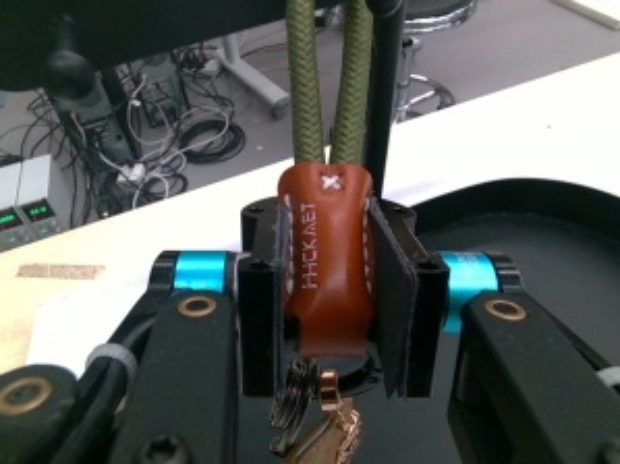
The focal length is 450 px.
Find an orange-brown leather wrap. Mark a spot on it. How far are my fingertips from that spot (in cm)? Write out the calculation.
Where the fingertips would meet: pixel (321, 240), depth ≈ 11.2 cm
Orange-brown leather wrap: pixel (324, 189), depth ≈ 9.9 cm
Ahead = object depth - fingertip depth = 9.9 - 11.2 = -1.3 cm
Right of the fingertips ≈ -0.1 cm
Down from the fingertips ≈ -1.2 cm
Distance = sqrt(ahead^2 + right^2 + down^2) = sqrt((-1.3)^2 + (-0.1)^2 + (-1.2)^2) = 1.8 cm
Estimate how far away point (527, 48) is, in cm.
179.3
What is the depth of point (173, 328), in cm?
6.4
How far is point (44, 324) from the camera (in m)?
0.273
